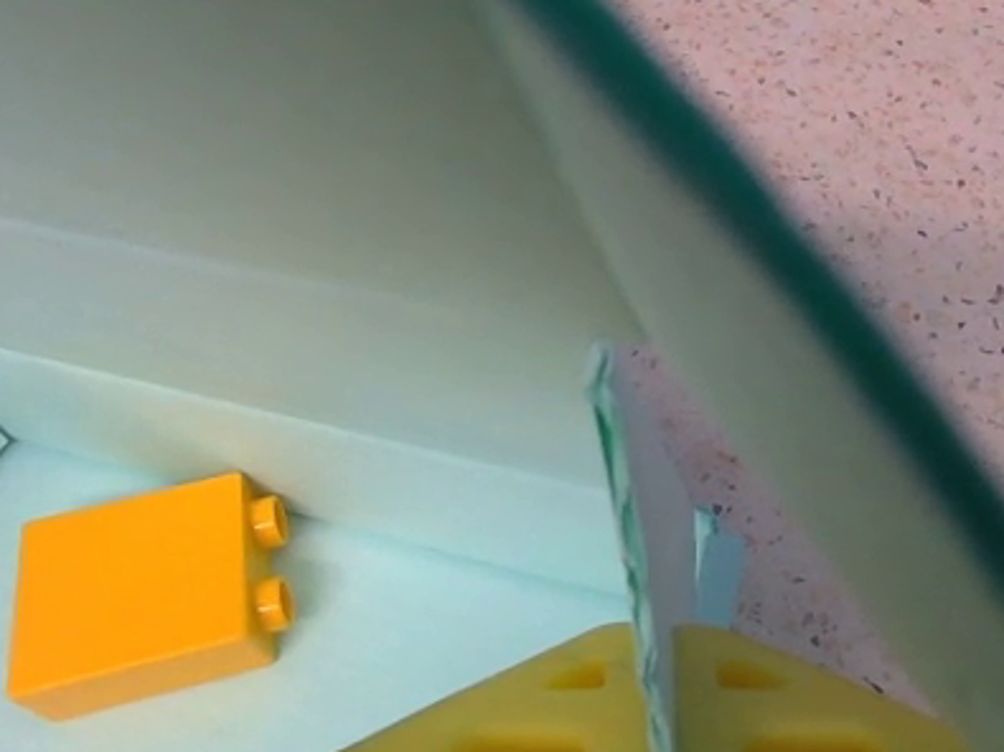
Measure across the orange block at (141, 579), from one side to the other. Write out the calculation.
True size ≈ 3.4 cm
Opposite edges: (122, 498), (168, 691)
Apparent size = √((168 - 122)² + (691 - 498)²) = 198 px
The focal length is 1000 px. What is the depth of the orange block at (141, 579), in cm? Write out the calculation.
Distance from the camera = focal length × true size / apparent size = 1000 × 3.4 / 198 = 17.2 cm
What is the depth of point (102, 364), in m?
0.152
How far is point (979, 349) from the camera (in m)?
0.213
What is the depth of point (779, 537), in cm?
18.9
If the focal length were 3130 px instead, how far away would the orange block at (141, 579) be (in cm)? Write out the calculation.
Distance from the camera = focal length × true size / apparent size = 3130 × 3.4 / 198 = 53.7 cm
